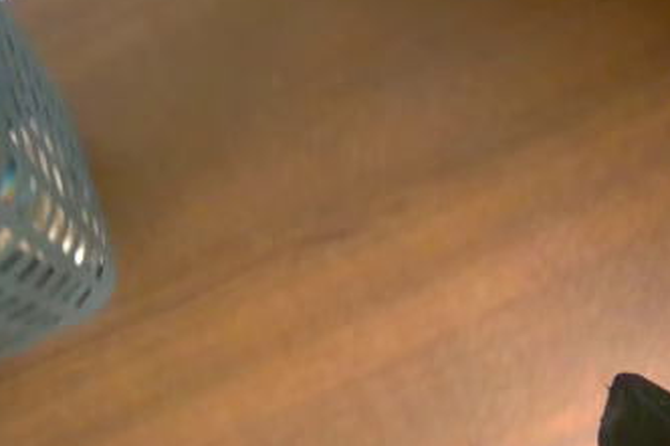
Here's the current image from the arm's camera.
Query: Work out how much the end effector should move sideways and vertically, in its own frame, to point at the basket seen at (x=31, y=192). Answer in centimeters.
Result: Left: 13.0 centimeters; down: 8.8 centimeters.
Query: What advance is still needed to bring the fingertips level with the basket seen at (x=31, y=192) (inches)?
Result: 9.7 inches.
